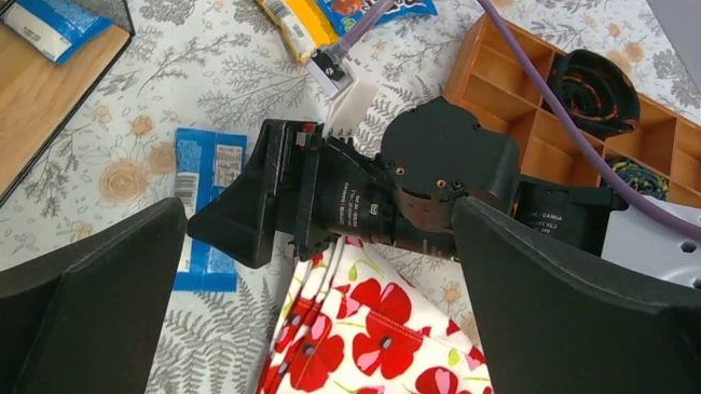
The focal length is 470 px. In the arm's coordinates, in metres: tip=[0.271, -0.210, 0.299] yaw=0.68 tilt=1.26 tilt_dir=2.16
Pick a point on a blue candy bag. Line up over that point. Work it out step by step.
Blue candy bag: at (44, 18)
Spot straight below the gripper: (245, 279)
Offset right in the image ≈ -0.193 m
Offset up in the image ≈ 0.214 m
Image right, in the arm's axes = (cos(yaw), sin(yaw)) = (cos(0.68), sin(0.68)) = (0.778, 0.629)
Image up, in the arm's axes = (-sin(yaw), cos(yaw)) = (-0.629, 0.778)
Move = offset right × image right + offset up × image up = -0.193 × (0.778, 0.629) + 0.214 × (-0.629, 0.778) = (-0.285, 0.045) m
New position = tip + move = (0.271, -0.210) + (-0.285, 0.045) = (-0.014, -0.165) m
Length of the move = √((-0.285)² + 0.045²) = 0.289 m
Already lined up (within 0.02 m)? 0.289 ≥ 0.02, so no
